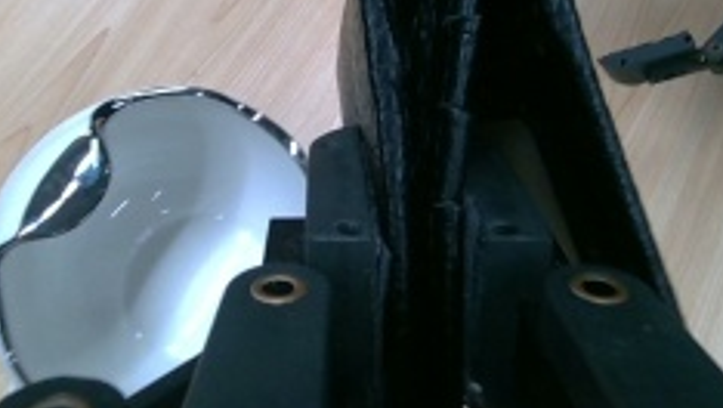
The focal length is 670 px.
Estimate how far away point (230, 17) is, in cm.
39.3
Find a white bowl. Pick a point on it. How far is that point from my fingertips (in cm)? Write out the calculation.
Where the fingertips would meet: pixel (388, 190), depth ≈ 11.4 cm
White bowl: pixel (140, 224), depth ≈ 31.5 cm
Ahead = object depth - fingertip depth = 31.5 - 11.4 = 20.1 cm
Right of the fingertips ≈ -9.9 cm
Down from the fingertips ≈ 2.9 cm
Total distance = √(ahead² + right² + down²) = √(20.1² + (-9.9)² + 2.9²) = 22.6 cm
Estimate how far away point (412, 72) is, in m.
0.10
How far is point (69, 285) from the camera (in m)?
0.28
